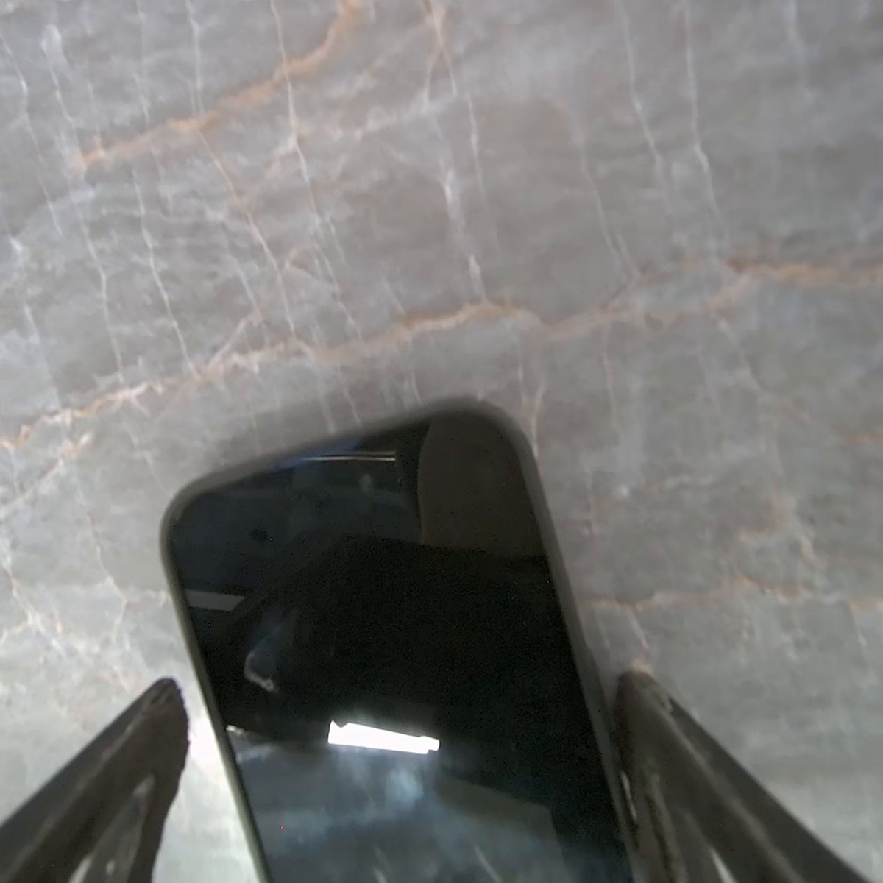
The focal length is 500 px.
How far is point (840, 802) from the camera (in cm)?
9.3
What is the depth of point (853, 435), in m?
0.089
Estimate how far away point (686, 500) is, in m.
0.094
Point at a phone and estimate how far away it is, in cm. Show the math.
Pixel: (401, 691)
Edges: (217, 732), (578, 630)
Span in pixels = √((578 - 217)² + (732 - 630)²) = 375 px
Actual span ≈ 7.4 cm
Distance from the camera = focal length · actual span / span in pixels = 500 · 7.4 / 375 = 9.9 cm
